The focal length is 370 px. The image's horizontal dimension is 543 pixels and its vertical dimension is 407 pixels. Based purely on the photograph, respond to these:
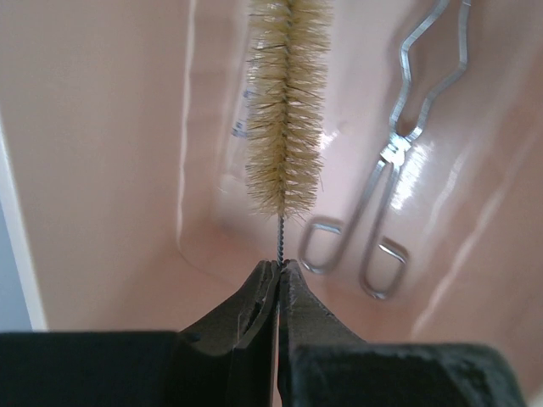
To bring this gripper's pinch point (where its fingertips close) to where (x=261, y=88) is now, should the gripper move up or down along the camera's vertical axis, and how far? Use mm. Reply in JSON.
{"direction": "up", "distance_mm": 65}

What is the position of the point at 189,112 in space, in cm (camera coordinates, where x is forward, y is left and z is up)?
(22.5, 4.9, 5.5)

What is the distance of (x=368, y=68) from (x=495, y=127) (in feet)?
0.258

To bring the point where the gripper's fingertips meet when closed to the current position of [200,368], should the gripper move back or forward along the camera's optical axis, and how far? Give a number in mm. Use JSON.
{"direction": "back", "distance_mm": 106}

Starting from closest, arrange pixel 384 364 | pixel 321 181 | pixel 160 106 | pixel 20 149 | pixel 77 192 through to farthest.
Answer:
1. pixel 384 364
2. pixel 20 149
3. pixel 77 192
4. pixel 160 106
5. pixel 321 181

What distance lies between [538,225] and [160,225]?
0.782ft

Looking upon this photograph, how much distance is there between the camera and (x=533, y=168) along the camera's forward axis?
0.639 ft

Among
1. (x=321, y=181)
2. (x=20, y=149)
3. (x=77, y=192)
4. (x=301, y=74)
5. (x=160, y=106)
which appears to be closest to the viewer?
(x=301, y=74)

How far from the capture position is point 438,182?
21.8cm

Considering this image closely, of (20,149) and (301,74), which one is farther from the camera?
(20,149)

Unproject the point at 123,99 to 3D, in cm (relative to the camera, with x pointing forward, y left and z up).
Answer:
(17.8, 7.0, 4.9)

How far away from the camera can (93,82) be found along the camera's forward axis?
0.526 ft

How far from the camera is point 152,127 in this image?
0.204 m

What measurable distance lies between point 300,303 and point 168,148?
158 millimetres

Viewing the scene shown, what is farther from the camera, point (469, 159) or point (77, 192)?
point (469, 159)

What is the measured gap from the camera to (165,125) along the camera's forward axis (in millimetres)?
213

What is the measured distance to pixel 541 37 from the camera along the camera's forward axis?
6.58 inches

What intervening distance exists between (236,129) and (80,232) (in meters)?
0.119

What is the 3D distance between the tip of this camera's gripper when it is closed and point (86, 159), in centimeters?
10.3

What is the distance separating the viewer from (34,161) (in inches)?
6.00

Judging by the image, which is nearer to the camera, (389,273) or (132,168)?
(132,168)

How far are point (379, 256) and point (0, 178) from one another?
21.7cm

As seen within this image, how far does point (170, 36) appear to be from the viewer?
0.613 ft

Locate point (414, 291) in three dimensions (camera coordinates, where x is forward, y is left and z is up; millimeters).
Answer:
(260, -106, -65)

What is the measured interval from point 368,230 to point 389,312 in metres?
0.068

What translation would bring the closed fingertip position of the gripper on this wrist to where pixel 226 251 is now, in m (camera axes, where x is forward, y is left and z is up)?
(0.147, 0.039, -0.012)

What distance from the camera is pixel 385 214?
24.0 cm
